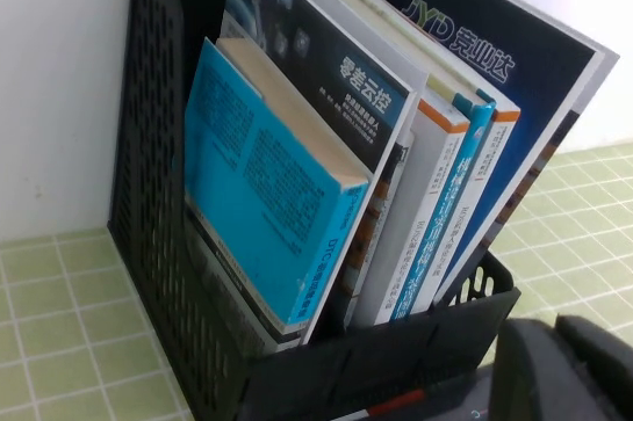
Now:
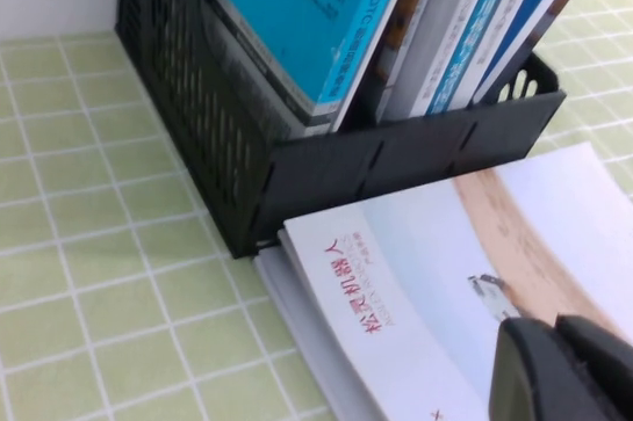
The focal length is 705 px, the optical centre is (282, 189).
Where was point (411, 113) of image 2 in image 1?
[376, 321]
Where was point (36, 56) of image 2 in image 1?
[34, 256]
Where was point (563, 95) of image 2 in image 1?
[518, 292]
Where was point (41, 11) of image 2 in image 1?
[40, 214]
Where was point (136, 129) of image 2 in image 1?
[124, 327]
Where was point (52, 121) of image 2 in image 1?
[46, 322]
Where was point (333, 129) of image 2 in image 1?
[304, 342]
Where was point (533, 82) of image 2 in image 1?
[490, 279]
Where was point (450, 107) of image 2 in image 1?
[412, 311]
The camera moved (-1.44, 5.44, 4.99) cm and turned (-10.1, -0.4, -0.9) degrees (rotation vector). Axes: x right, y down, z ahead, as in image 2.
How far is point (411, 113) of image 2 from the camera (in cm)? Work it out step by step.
Same point in image 1: (376, 321)
Lens distortion: small
With the camera's turn undone = (376, 321) rotated by (10.1, 0.4, 0.9) degrees = (378, 197)
Disparity in y = 197 − 113 = 84 px
Pixels from centre = 197 − 189 = 8 px
Depth = (focal length × move down − pixels from centre × move ahead) ÷ disparity = (705 × 5.44 − 8 × 4.99) ÷ 84 = (3835.2 − 39.92) ÷ 84 = 3795.28 ÷ 84 = 45.2 cm
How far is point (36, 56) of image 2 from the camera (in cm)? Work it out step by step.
Same point in image 1: (34, 256)
Lens distortion: small
With the camera's turn undone = (34, 256) rotated by (10.1, 0.4, 0.9) degrees = (40, 128)
Disparity in y = 128 − 56 = 72 px
Pixels from centre = 128 − 189 = -61 px
Depth = (focal length × move down − pixels from centre × move ahead) ÷ disparity = (705 × 5.44 − (-61) × 4.99) ÷ 72 = (3835.2 − (-304.39)) ÷ 72 = 4139.59 ÷ 72 = 57.5 cm
